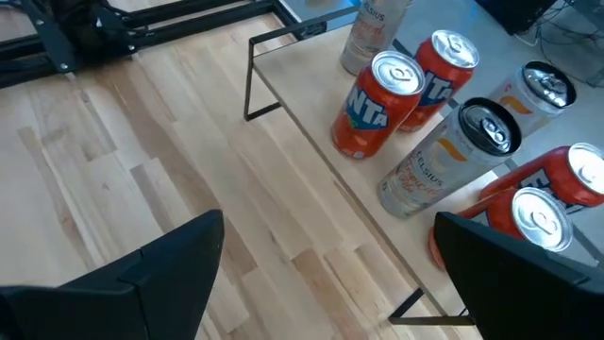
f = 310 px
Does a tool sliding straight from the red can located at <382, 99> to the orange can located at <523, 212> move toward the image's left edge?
no
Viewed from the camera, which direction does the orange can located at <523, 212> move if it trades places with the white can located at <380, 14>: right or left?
left
